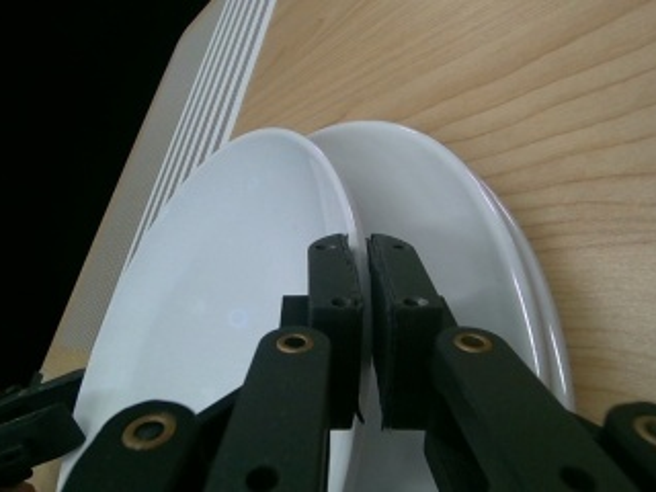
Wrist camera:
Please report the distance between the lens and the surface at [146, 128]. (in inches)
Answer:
23.8 inches
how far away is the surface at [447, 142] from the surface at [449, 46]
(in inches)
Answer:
1.8 inches
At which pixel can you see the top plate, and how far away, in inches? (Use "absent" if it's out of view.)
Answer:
[216, 298], 8.1 inches
